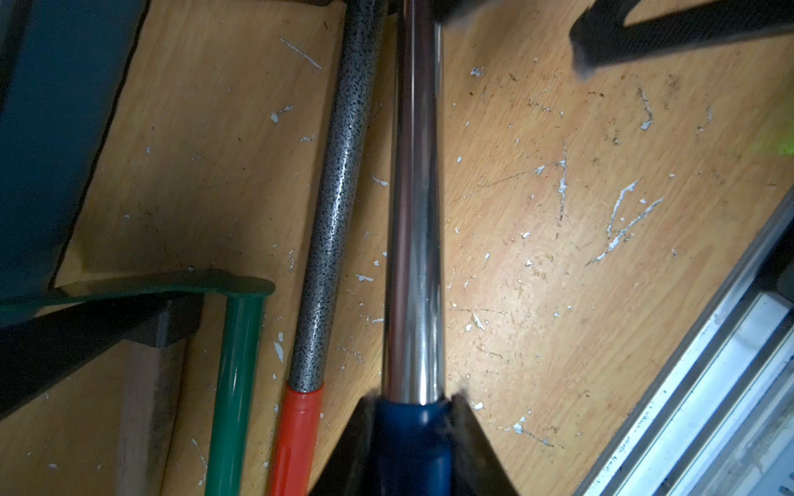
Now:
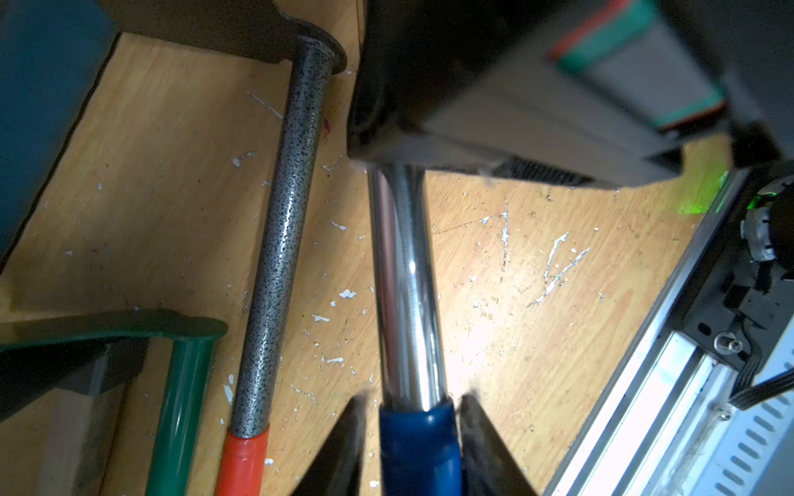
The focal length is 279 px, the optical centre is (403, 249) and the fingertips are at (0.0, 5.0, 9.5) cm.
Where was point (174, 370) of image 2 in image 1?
[229, 327]
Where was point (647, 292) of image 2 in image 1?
[732, 248]
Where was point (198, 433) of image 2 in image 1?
[253, 386]
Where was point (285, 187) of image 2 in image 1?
[341, 140]
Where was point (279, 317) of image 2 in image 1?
[335, 277]
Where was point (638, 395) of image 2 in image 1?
[713, 362]
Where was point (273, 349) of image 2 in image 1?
[329, 309]
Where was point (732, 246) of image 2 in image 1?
out of view
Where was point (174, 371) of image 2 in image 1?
[229, 327]
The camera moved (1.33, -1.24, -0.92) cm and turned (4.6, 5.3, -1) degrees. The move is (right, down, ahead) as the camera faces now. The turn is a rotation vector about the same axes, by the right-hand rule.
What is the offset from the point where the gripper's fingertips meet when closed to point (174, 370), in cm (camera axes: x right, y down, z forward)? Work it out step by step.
In image 1: (229, 327)
Lens distortion: small, but non-square pixels can throw off triangulation
Estimated depth ≈ 16.6 cm
Right of the camera ≈ -13.7 cm
Down from the camera ≈ 6.8 cm
From the fingertips = (right, down, depth) - fingertips = (-13.7, 6.8, 16.6) - (0.0, 5.0, 9.5) = (-13.7, 1.8, 7.1) cm
Would closing now pinch that exact spot? no
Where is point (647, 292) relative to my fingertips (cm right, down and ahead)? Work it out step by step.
In image 1: (732, 248)
Lens distortion: small
Without the rotation = (732, 248) rotated by (-4.6, -5.3, 1) degrees = (677, 274)
Disparity in x = 677 - 647 = 30 px
Pixels from centre = 677 - 403 = 274 px
Depth = (focal length * move right - pixels from centre * move ahead) / disparity = (279 * 1.33 - 274 * (-0.92)) / 30 = (371.07 - (-252.08)) / 30 = 623.15 / 30 = 20.8 cm
Right of the camera ≈ 18.3 cm
Down from the camera ≈ 3.0 cm
From the fingertips = (right, down, depth) - fingertips = (18.3, 3.0, 20.8) - (0.0, 5.0, 9.5) = (18.3, -2.0, 11.3) cm
Would closing now pinch that exact spot? no
